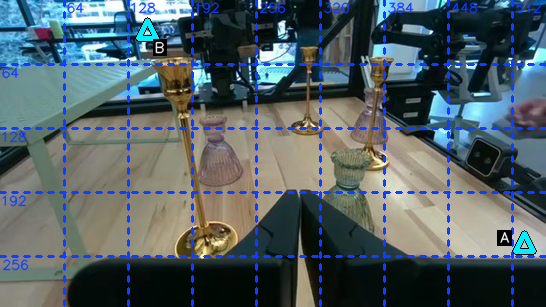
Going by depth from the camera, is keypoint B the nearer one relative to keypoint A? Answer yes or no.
no
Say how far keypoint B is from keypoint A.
184 inches
